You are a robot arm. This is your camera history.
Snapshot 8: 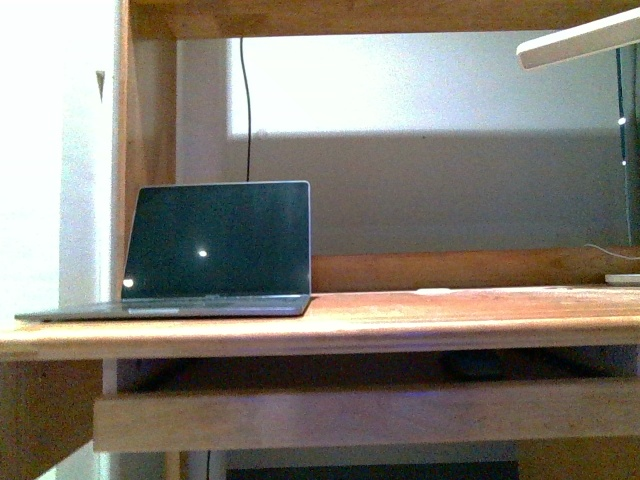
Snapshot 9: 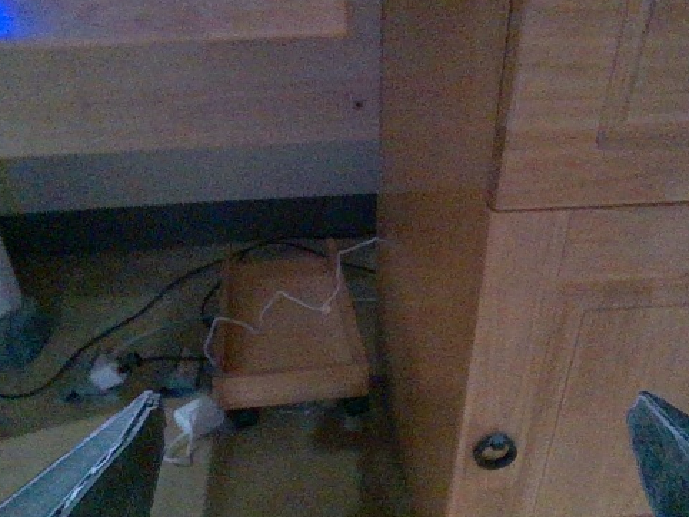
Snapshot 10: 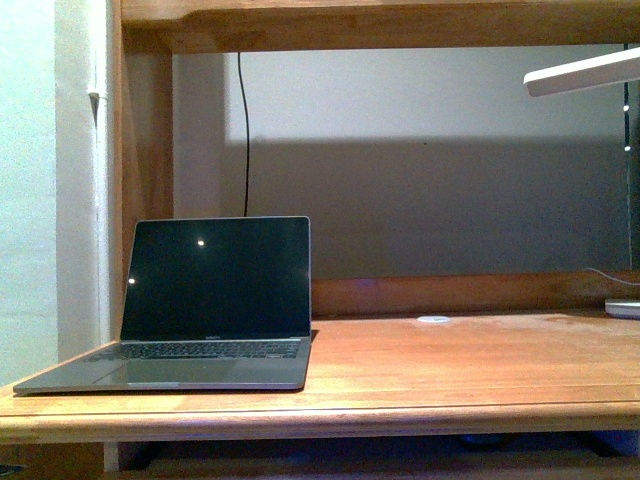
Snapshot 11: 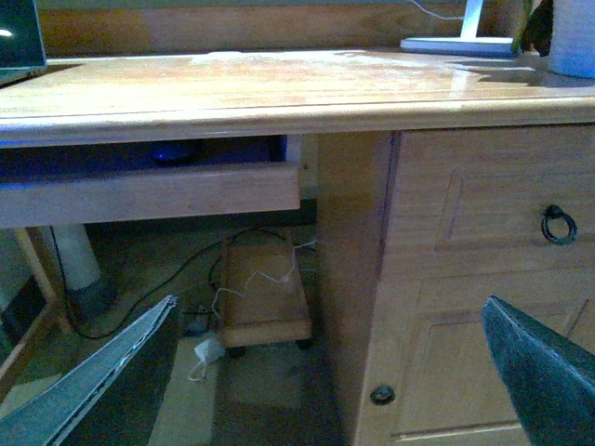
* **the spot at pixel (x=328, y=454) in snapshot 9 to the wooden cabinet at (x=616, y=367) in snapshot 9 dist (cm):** 59.7
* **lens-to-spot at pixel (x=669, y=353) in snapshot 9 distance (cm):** 48.7
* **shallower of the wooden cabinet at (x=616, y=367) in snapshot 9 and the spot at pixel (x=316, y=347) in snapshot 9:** wooden cabinet at (x=616, y=367) in snapshot 9
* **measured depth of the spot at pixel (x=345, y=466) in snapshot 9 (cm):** 94.0
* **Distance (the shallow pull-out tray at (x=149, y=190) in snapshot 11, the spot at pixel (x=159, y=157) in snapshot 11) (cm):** 3.4
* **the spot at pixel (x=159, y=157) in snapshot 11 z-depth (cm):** 36.5
